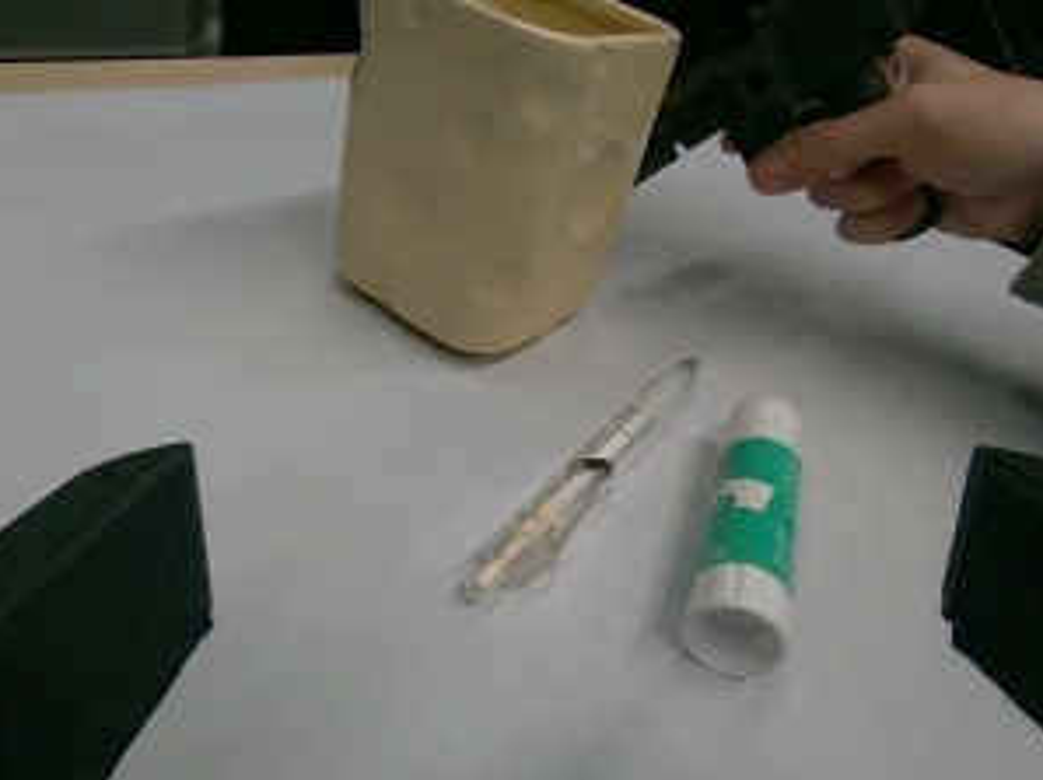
1. Hey, how wide's the green-and-white glue stick?
Around 2.3 cm.
